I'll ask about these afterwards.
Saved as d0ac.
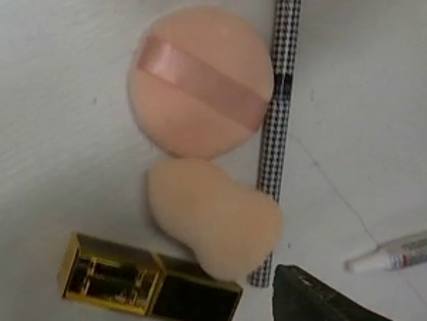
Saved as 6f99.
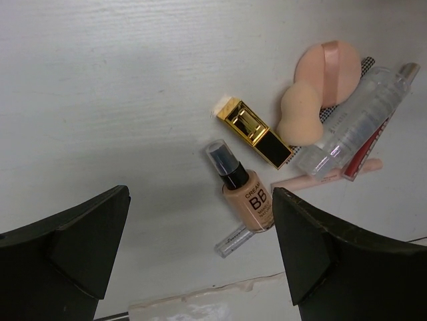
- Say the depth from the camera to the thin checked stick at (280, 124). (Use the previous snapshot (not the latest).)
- 0.234 m
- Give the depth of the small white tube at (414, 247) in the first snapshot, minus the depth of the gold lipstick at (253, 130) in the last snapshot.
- 0.035 m
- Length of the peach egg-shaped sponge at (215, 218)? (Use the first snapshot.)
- 0.057 m
